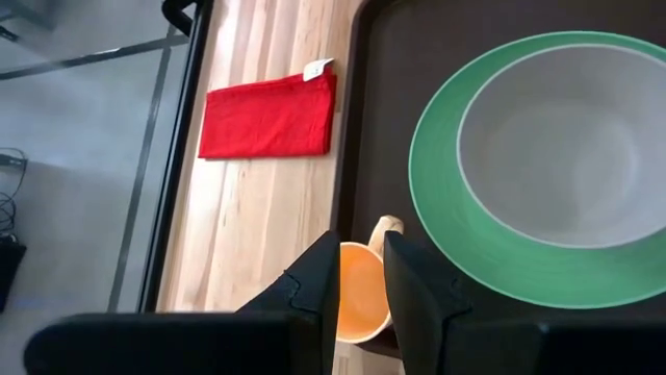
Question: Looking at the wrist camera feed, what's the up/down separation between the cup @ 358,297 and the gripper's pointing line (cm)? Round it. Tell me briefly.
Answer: Move 15 cm down.

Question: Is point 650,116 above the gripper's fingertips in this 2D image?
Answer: Yes.

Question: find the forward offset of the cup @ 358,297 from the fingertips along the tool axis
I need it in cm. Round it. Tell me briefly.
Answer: Estimated 17 cm.

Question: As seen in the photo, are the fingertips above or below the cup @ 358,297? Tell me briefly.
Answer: In the photo, the fingertips are above the cup @ 358,297.

